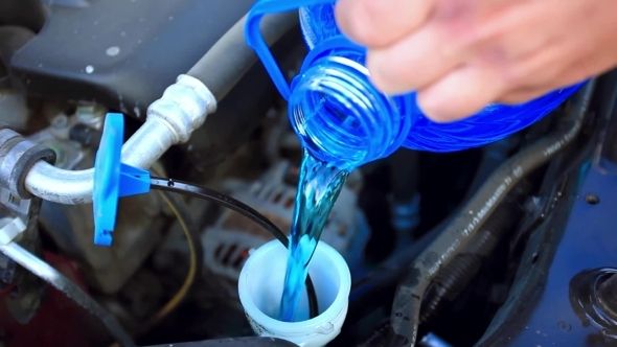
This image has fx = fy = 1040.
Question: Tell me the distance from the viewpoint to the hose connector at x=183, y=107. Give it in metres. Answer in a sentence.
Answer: The depth of the hose connector at x=183, y=107 is 0.496 m.

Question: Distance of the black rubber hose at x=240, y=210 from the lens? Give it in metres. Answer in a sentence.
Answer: In this image, the depth of the black rubber hose at x=240, y=210 is roughly 0.499 m.

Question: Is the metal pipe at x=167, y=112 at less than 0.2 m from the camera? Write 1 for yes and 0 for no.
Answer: 0

